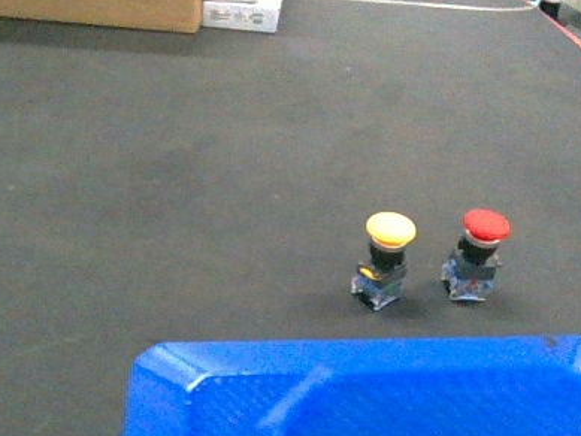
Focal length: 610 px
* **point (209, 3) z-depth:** 112.7 centimetres.
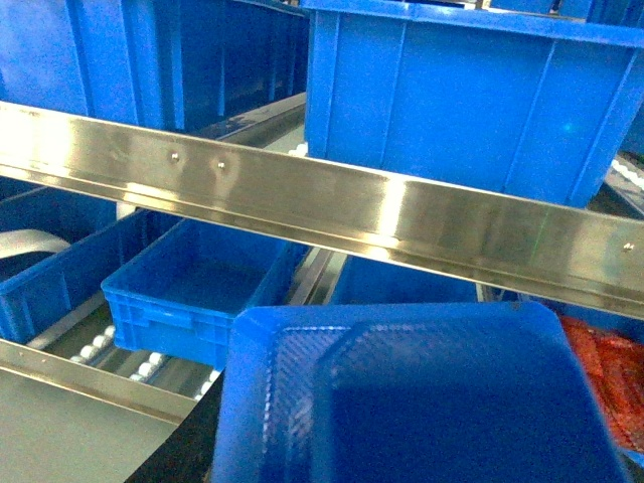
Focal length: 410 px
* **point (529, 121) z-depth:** 38.7 centimetres.
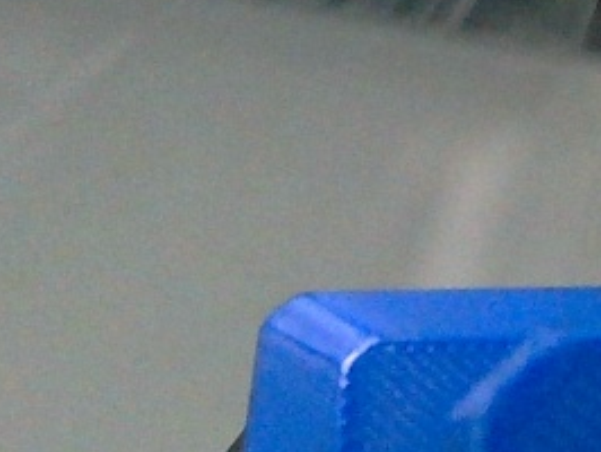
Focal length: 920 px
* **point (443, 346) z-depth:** 7.0 centimetres.
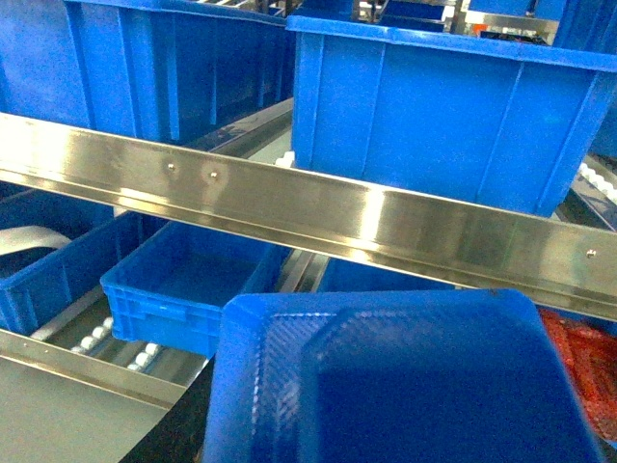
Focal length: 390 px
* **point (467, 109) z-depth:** 39.9 centimetres.
